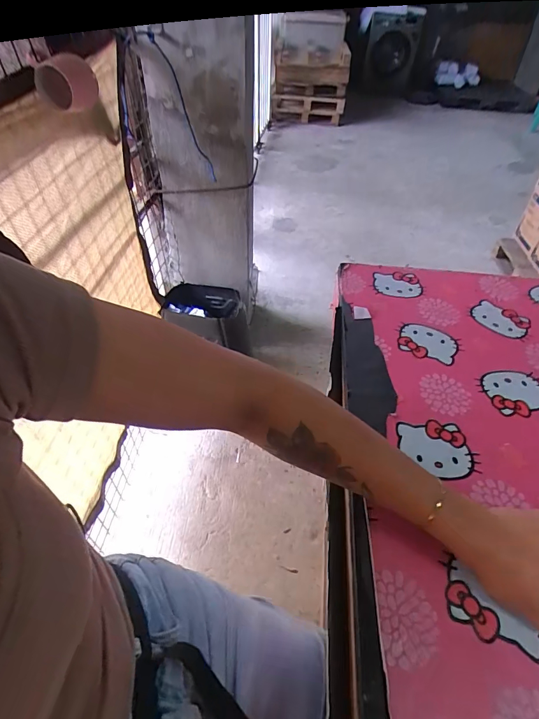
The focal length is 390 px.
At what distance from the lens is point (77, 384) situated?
9.73 inches

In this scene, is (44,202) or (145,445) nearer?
(44,202)

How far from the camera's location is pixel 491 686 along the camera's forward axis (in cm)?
29.3

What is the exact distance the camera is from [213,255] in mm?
1532

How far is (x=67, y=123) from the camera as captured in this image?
0.833m

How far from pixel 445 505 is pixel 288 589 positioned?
962mm

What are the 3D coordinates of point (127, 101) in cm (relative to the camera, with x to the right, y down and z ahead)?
(-42.5, -77.4, 117.8)

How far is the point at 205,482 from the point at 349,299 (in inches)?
37.85

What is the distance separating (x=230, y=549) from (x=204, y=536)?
9.3 centimetres

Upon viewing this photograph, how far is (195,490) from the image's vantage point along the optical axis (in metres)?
1.336

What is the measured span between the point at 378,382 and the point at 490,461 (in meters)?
0.151

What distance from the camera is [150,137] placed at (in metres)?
1.257

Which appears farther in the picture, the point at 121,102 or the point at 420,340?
the point at 121,102

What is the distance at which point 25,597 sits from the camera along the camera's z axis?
20.3 cm

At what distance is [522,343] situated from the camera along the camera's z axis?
0.576m

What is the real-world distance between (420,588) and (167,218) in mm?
1413

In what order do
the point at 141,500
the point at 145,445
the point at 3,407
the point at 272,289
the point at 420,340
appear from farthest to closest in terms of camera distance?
the point at 272,289 > the point at 145,445 > the point at 141,500 > the point at 420,340 > the point at 3,407

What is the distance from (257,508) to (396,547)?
39.29 inches

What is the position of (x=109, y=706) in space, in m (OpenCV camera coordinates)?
(-0.105, 0.228, 0.259)

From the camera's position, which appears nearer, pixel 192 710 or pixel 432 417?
pixel 192 710

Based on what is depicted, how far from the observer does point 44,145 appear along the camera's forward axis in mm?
766

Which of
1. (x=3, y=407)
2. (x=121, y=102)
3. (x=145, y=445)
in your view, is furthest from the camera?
(x=145, y=445)

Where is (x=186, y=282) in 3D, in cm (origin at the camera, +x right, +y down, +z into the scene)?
(-33.9, -31.5, 160.1)
